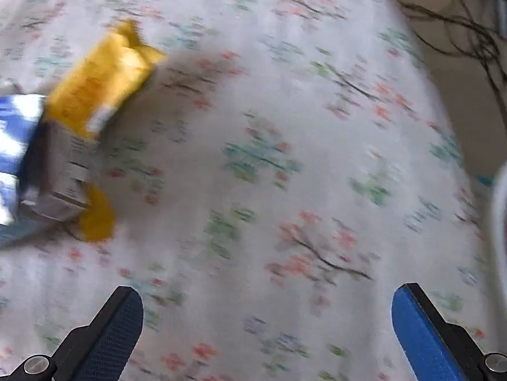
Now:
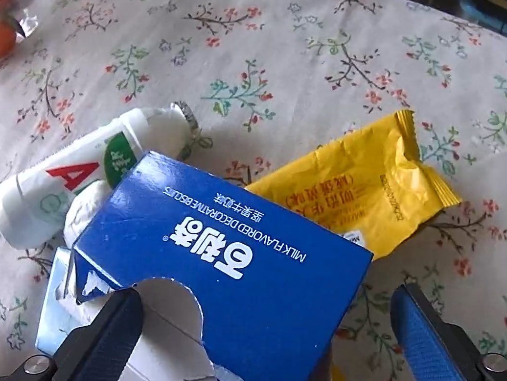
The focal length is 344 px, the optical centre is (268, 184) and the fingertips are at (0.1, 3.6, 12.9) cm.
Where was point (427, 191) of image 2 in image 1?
[140, 61]
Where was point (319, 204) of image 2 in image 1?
[80, 98]
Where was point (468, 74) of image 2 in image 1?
out of view
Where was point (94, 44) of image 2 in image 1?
out of view
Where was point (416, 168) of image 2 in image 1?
[131, 50]
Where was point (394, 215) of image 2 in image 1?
[122, 83]
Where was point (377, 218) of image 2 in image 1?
[114, 90]
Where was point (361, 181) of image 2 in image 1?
[102, 73]
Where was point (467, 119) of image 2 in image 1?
[213, 6]
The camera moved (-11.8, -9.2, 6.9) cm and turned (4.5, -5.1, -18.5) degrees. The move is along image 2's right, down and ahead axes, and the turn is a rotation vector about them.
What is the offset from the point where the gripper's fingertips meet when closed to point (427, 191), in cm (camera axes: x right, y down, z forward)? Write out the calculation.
Same point in image 1: (140, 61)
Lens distortion: too large to triangulate
Depth: about 14.8 cm
Right of the camera: about 7.4 cm
Down from the camera: about 0.4 cm
Offset = (right, down, depth) - fingertips = (7.4, 0.4, 14.8) - (0.1, 3.6, 12.9) = (7.3, -3.2, 1.9) cm
Between the fingers? no
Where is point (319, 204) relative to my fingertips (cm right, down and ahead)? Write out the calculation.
Same point in image 1: (80, 98)
Lens distortion: too large to triangulate
Depth: about 15.5 cm
Right of the camera = (x - centre x) * depth / focal length = (319 - 268) * 15.5 / 344 = 2.3 cm
Down from the camera = (y - centre y) * depth / focal length = (204 - 184) * 15.5 / 344 = 0.9 cm
Offset = (right, down, depth) - fingertips = (2.3, 0.9, 15.5) - (0.1, 3.6, 12.9) = (2.2, -2.7, 2.6) cm
Between the fingers? no
